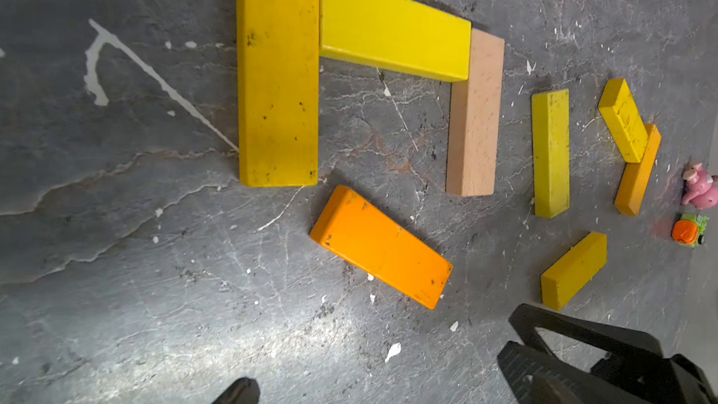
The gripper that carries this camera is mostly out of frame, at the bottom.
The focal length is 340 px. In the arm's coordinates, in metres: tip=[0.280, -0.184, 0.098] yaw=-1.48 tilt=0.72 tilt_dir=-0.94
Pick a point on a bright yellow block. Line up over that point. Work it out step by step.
Bright yellow block: pixel (393, 25)
Going straight down, the gripper lands at: (288, 303)
Offset right in the image ≈ 0.047 m
Offset up in the image ≈ 0.120 m
Image right, in the arm's axes = (cos(yaw), sin(yaw)) = (cos(-1.48), sin(-1.48)) = (0.091, -0.996)
Image up, in the arm's axes = (-sin(yaw), cos(yaw)) = (0.996, 0.091)
Move = offset right × image right + offset up × image up = 0.047 × (0.091, -0.996) + 0.120 × (0.996, 0.091) = (0.124, -0.036) m
Target = tip + move = (0.280, -0.184) + (0.124, -0.036) = (0.404, -0.220) m
Distance to move = √(0.124² + (-0.036)²) = 0.129 m
Already lined up (within 0.02 m)? 0.129 ≥ 0.02, so no
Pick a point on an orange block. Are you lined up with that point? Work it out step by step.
Orange block: pixel (381, 245)
Going straight down, the gripper lands at: (288, 303)
Offset right in the image ≈ 0.044 m
Offset up in the image ≈ 0.022 m
Image right, in the arm's axes = (cos(yaw), sin(yaw)) = (cos(-1.48), sin(-1.48)) = (0.091, -0.996)
Image up, in the arm's axes = (-sin(yaw), cos(yaw)) = (0.996, 0.091)
Move = offset right × image right + offset up × image up = 0.044 × (0.091, -0.996) + 0.022 × (0.996, 0.091) = (0.026, -0.042) m
Target = tip + move = (0.280, -0.184) + (0.026, -0.042) = (0.306, -0.226) m
Distance to move = √(0.026² + (-0.042)²) = 0.049 m
Lined up (within 0.02 m)? 0.049 ≥ 0.02, so no
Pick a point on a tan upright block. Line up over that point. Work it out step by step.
Tan upright block: pixel (473, 113)
Going straight down, the gripper lands at: (288, 303)
Offset right in the image ≈ 0.105 m
Offset up in the image ≈ 0.087 m
Image right, in the arm's axes = (cos(yaw), sin(yaw)) = (cos(-1.48), sin(-1.48)) = (0.091, -0.996)
Image up, in the arm's axes = (-sin(yaw), cos(yaw)) = (0.996, 0.091)
Move = offset right × image right + offset up × image up = 0.105 × (0.091, -0.996) + 0.087 × (0.996, 0.091) = (0.096, -0.097) m
Target = tip + move = (0.280, -0.184) + (0.096, -0.097) = (0.376, -0.281) m
Distance to move = √(0.096² + (-0.097)²) = 0.136 m
Already lined up (within 0.02 m)? 0.136 ≥ 0.02, so no
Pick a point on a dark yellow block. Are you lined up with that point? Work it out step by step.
Dark yellow block: pixel (276, 58)
Going straight down, the gripper lands at: (288, 303)
Offset right in the image ≈ -0.007 m
Offset up in the image ≈ 0.099 m
Image right, in the arm's axes = (cos(yaw), sin(yaw)) = (cos(-1.48), sin(-1.48)) = (0.091, -0.996)
Image up, in the arm's axes = (-sin(yaw), cos(yaw)) = (0.996, 0.091)
Move = offset right × image right + offset up × image up = -0.007 × (0.091, -0.996) + 0.099 × (0.996, 0.091) = (0.098, 0.016) m
Target = tip + move = (0.280, -0.184) + (0.098, 0.016) = (0.378, -0.168) m
Distance to move = √(0.098² + 0.016²) = 0.099 m
Lined up (within 0.02 m)? 0.099 ≥ 0.02, so no
